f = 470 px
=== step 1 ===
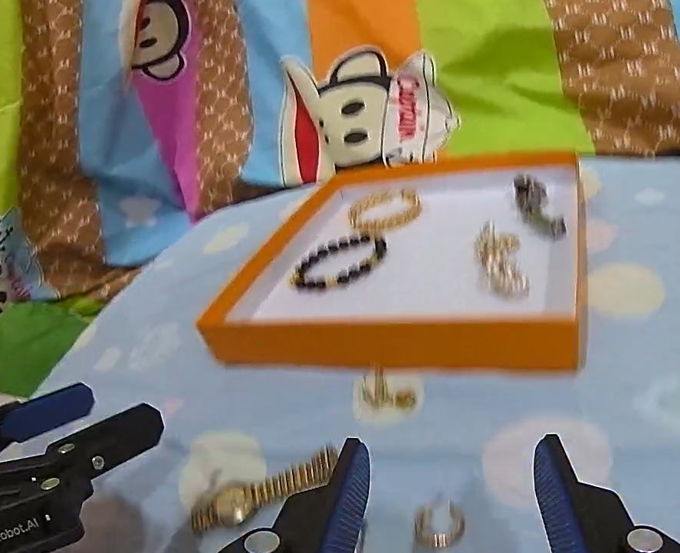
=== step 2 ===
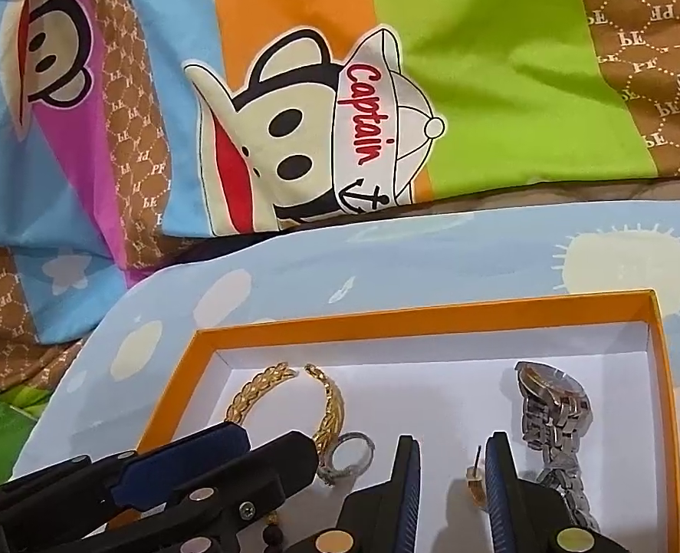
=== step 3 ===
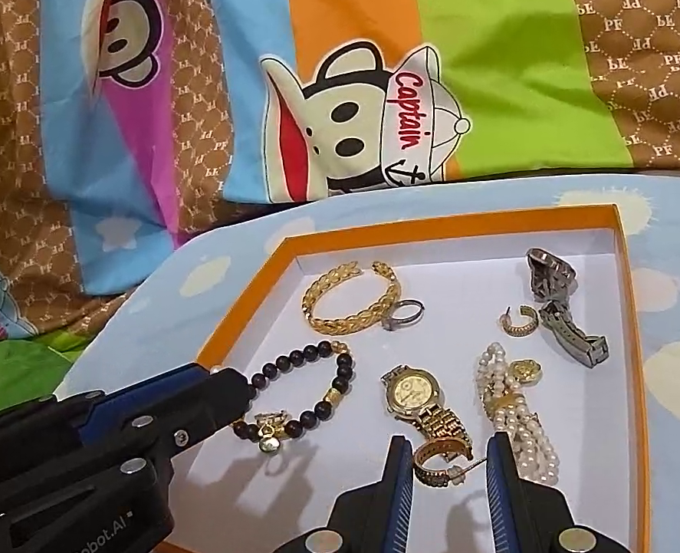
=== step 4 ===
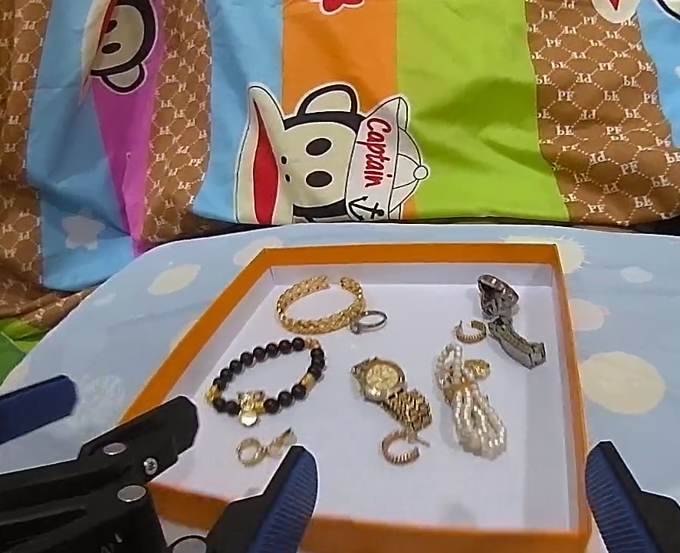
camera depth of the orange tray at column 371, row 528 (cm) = 13.9
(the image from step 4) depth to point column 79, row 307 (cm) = 42.2
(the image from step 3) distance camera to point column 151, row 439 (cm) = 11.3
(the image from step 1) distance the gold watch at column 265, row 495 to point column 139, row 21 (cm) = 67.9
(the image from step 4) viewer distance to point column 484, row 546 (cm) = 12.9
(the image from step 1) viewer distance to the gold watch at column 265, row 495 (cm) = 18.9
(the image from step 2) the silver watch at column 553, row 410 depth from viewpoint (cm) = 13.5
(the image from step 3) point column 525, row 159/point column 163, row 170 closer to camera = point column 525, row 159
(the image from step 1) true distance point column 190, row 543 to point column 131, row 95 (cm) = 65.4
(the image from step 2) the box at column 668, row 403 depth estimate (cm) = 10.6
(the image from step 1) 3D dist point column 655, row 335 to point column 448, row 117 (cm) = 38.3
